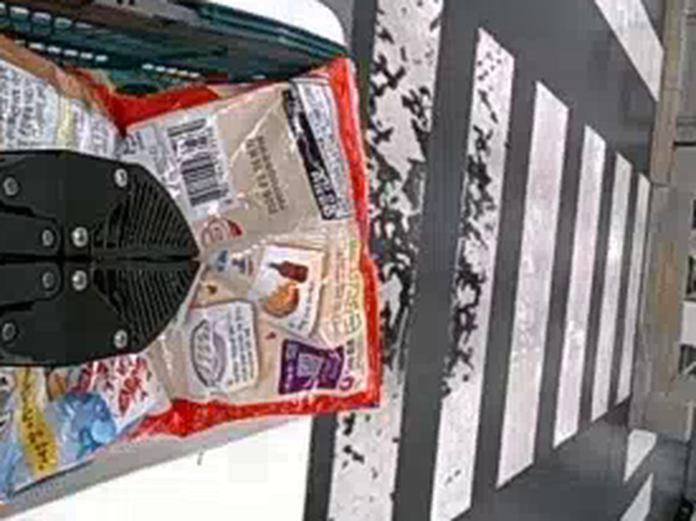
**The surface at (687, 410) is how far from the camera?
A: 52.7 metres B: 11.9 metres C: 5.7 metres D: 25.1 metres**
C

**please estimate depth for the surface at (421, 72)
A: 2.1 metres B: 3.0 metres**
A

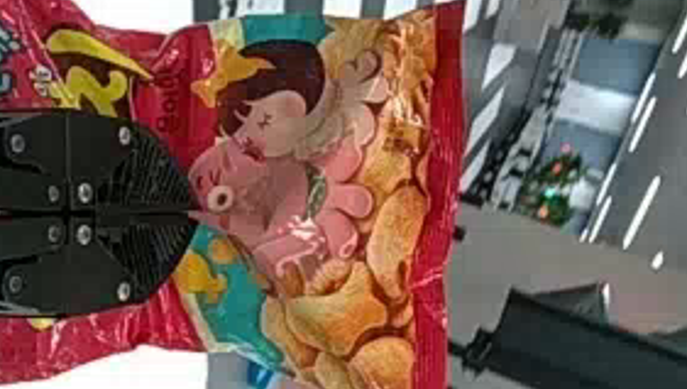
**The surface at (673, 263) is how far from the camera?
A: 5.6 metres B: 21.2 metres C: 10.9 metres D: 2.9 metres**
A

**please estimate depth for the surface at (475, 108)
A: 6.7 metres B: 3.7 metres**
A

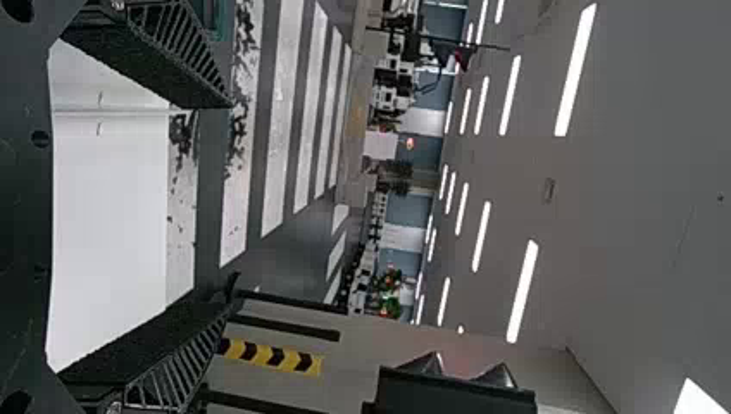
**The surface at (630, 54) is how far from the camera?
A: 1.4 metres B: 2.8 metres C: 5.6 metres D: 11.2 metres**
B

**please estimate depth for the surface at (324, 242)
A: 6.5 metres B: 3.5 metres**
A

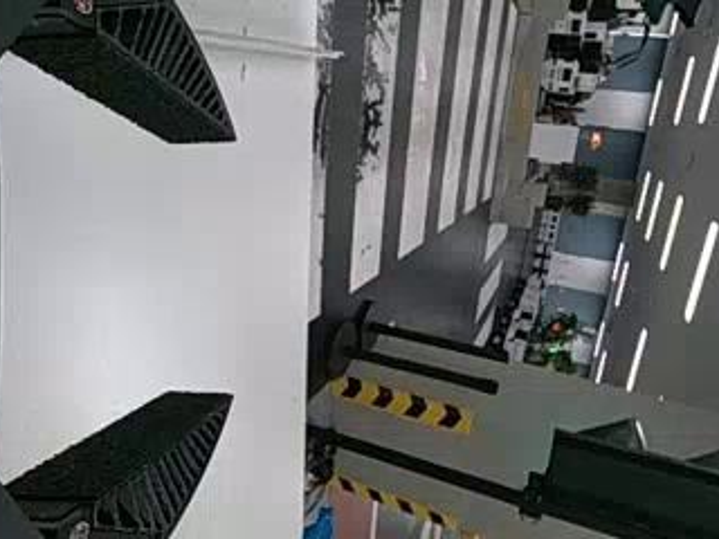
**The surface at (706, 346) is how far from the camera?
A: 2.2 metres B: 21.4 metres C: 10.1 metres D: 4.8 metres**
D

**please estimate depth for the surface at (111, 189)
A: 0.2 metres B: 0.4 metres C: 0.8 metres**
B

